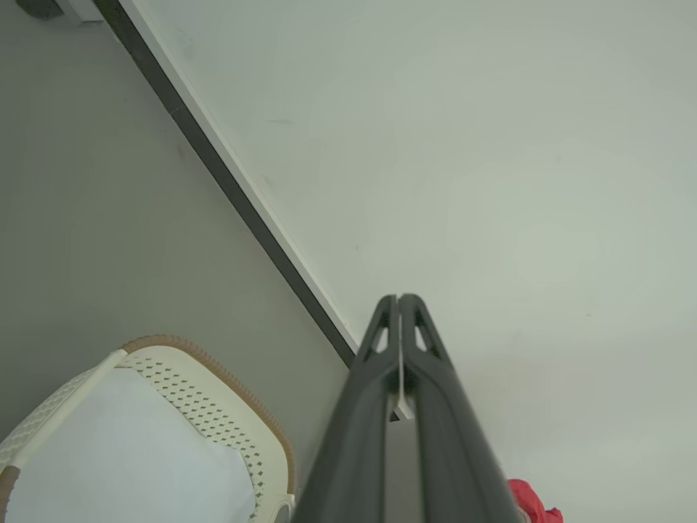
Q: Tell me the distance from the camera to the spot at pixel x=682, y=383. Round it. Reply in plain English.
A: The z-distance from the camera to the spot at pixel x=682, y=383 is 28in.
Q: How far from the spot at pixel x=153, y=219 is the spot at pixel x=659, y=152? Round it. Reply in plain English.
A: Straight-line distance, the spot at pixel x=659, y=152 to the spot at pixel x=153, y=219: 33in.
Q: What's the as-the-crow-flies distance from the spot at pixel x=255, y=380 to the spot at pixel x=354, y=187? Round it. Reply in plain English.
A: The spot at pixel x=255, y=380 and the spot at pixel x=354, y=187 are 16in apart.
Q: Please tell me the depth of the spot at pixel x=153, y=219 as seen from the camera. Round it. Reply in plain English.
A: In camera coordinates, the spot at pixel x=153, y=219 has a depth of 24in.
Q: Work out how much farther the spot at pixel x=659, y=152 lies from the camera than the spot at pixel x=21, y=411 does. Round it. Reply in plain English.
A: Behind the spot at pixel x=21, y=411, at a greater camera distance, sits the spot at pixel x=659, y=152, by 5in.
